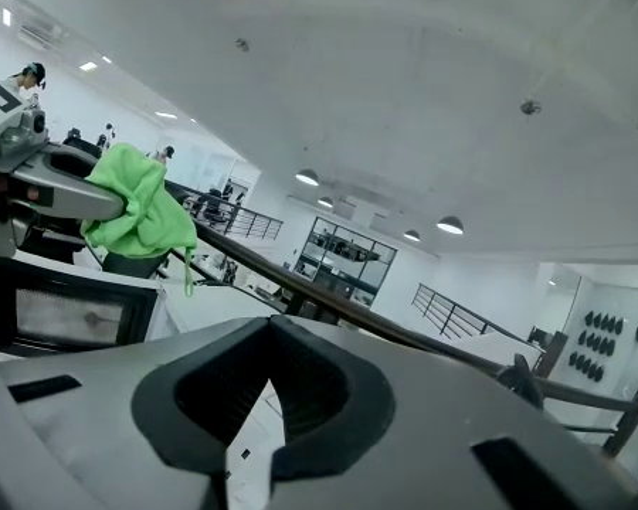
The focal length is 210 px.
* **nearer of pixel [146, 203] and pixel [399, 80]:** Pixel [146, 203]
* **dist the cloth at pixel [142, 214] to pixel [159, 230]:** 0.03 m
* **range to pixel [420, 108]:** 2.94 m
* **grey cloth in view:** False
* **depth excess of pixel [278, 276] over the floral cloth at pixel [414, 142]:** Not in the image
